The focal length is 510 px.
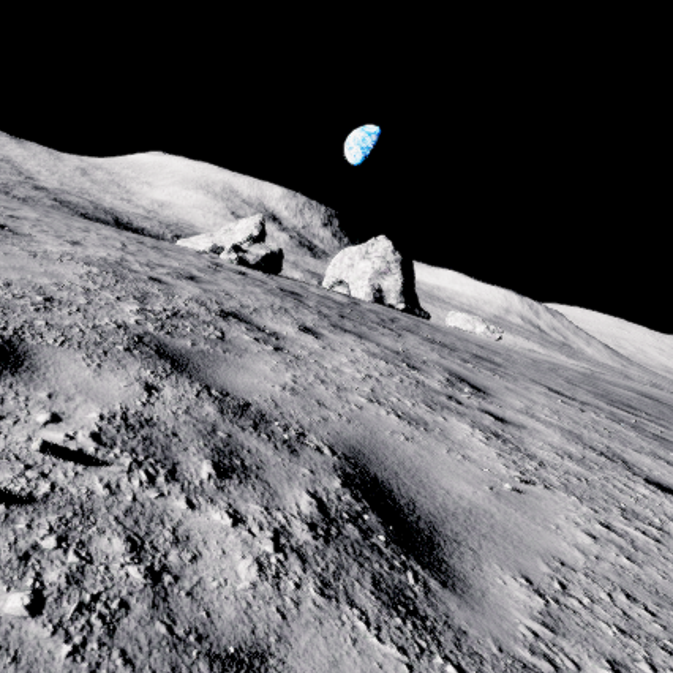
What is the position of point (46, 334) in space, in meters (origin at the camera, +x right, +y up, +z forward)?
(-1.72, 0.01, 2.83)

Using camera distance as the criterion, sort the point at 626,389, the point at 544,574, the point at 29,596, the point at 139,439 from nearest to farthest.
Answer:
1. the point at 29,596
2. the point at 139,439
3. the point at 544,574
4. the point at 626,389

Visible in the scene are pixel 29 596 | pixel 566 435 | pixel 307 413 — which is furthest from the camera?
pixel 566 435

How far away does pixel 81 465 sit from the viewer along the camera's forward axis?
1.74 metres

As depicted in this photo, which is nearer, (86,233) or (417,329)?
(86,233)

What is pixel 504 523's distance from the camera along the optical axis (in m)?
2.68

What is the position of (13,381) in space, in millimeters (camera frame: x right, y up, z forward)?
(-1432, -199, 2118)

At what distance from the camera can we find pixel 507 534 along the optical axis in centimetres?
257

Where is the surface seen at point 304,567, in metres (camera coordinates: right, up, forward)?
(-0.12, -0.73, 1.70)

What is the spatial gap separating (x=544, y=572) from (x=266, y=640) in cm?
143

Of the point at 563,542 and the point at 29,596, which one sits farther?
the point at 563,542

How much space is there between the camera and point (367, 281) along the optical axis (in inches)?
1451

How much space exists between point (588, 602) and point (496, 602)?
0.50 m

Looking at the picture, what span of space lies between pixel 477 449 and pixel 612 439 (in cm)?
265

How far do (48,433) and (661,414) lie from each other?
1140cm

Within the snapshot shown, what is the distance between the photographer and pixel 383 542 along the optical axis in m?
2.05

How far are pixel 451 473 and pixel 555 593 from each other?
940 millimetres

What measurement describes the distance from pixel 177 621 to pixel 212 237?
41.2m

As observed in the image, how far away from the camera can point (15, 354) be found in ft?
7.84

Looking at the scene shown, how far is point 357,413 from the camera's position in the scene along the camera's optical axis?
3606 mm

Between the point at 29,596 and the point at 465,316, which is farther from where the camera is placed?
the point at 465,316

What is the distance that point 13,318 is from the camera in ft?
9.42

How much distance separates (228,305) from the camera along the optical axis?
19.8 ft
